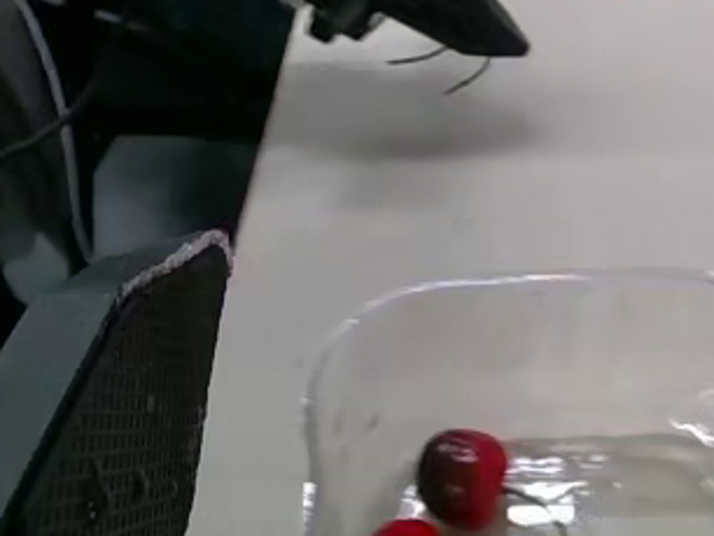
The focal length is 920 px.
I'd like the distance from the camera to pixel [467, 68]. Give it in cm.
The z-distance from the camera to pixel [467, 68] is 47.1 cm.

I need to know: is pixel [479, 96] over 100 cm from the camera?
no

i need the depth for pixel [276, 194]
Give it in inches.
From the lens, pixel [276, 194] is about 17.1 in away.

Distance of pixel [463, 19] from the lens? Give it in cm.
The camera is separated from pixel [463, 19] by 40.8 cm.

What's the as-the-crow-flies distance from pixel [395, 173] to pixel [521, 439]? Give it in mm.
Measured point to point, pixel [395, 173] and pixel [521, 439] are 151 mm apart.

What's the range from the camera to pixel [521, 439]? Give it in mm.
In this image, the depth of pixel [521, 439] is roughly 331 mm.

